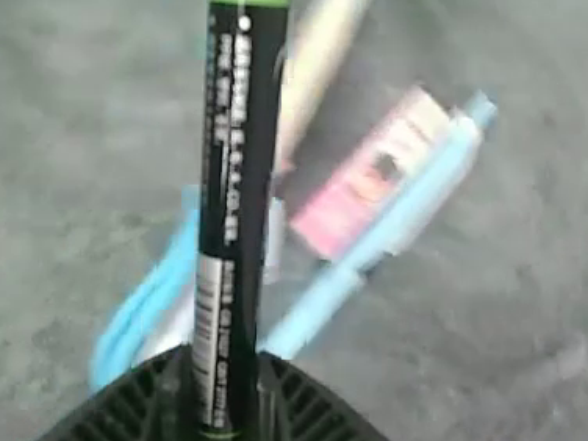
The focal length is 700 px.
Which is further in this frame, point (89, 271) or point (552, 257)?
point (552, 257)

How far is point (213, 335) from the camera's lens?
0.11 metres

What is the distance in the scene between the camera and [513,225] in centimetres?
24.3

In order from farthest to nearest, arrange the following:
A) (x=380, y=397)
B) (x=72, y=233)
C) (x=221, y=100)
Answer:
1. (x=380, y=397)
2. (x=72, y=233)
3. (x=221, y=100)

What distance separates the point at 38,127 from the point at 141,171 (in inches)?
1.29

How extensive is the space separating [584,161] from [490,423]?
9.5 centimetres

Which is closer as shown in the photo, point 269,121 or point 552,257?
point 269,121

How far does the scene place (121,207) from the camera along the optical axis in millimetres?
217

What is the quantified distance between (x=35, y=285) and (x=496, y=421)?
16.0 cm

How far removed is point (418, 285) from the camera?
0.776 ft

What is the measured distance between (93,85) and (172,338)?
0.08 m

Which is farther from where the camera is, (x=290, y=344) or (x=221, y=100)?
(x=290, y=344)

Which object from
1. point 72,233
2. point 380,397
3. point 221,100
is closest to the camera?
point 221,100

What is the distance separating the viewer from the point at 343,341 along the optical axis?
232 millimetres

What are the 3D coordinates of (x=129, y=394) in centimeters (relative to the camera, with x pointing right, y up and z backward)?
(-2.7, -2.8, -11.2)

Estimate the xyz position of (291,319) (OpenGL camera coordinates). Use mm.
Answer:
(-1, -32, -228)

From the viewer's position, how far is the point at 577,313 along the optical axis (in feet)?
0.81

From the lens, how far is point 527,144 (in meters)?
0.24

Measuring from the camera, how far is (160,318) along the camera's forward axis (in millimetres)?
219

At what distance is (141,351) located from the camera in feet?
0.72

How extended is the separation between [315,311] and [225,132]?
13.6 cm

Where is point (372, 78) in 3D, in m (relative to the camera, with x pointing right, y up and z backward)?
(0.025, 0.045, -0.231)

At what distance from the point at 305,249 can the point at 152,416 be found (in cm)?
12.6
